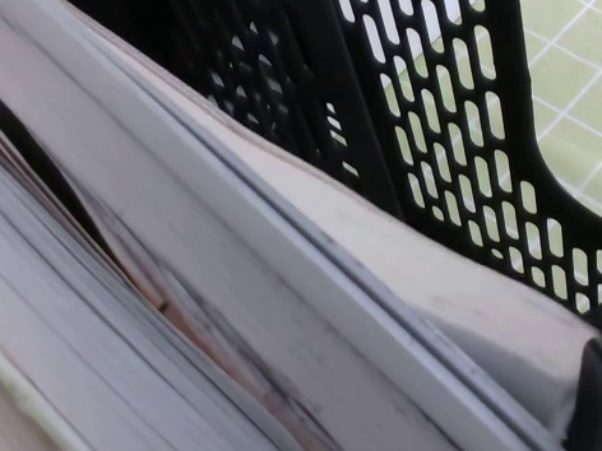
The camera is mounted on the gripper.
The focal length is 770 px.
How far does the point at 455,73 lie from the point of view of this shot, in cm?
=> 34.1 cm
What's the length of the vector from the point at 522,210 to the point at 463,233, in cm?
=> 5.5 cm
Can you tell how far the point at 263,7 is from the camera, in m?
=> 0.245 m
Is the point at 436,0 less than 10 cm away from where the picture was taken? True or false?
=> false
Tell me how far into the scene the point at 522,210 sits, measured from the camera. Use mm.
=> 377 mm
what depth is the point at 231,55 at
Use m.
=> 0.287 m
